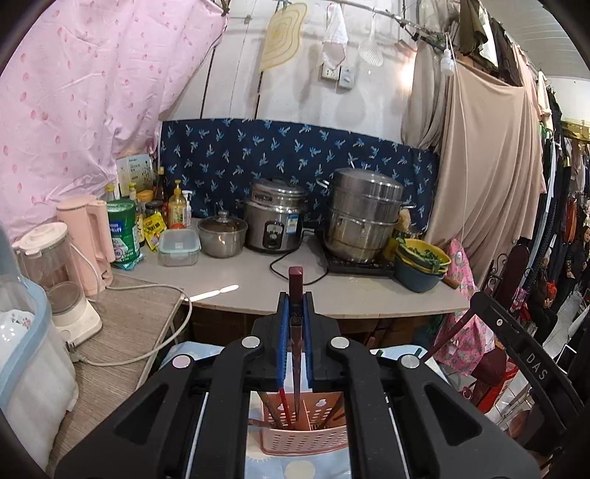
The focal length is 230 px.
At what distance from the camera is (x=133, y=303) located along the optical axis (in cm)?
44.1

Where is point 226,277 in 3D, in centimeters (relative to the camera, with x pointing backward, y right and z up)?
(-69.1, -21.9, -12.3)

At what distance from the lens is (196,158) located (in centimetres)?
97.9

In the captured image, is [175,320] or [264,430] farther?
[175,320]

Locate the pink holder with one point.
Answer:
(302, 435)

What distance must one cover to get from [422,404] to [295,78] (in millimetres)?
1252

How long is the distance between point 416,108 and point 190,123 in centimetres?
118.1

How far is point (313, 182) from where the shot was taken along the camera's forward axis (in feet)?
3.469

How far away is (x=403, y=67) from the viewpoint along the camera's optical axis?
939 mm

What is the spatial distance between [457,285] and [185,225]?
4.032 ft

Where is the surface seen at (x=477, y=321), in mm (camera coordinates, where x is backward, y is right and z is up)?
(-771, 873, -397)

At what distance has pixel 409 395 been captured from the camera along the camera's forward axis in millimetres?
50

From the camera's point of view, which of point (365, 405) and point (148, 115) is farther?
point (148, 115)

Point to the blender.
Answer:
(59, 280)

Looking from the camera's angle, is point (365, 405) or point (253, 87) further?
point (253, 87)

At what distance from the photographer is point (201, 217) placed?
111.3 centimetres

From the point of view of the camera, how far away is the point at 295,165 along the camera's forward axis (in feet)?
3.341

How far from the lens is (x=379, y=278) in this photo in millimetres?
836

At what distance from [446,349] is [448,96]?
50.57 inches
